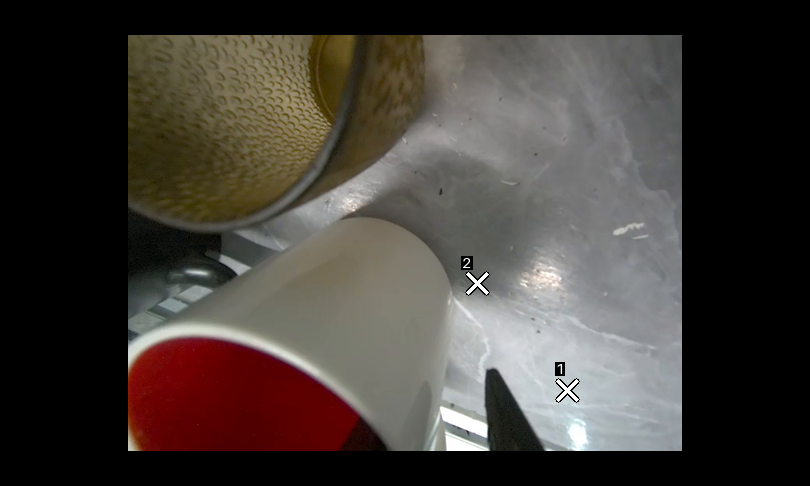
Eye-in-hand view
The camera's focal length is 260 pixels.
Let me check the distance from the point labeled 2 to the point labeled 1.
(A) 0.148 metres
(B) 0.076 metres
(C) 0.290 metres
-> (B) 0.076 metres
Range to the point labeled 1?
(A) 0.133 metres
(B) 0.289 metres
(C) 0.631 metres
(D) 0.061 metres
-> (A) 0.133 metres
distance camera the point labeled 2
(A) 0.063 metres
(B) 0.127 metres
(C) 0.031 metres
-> (B) 0.127 metres
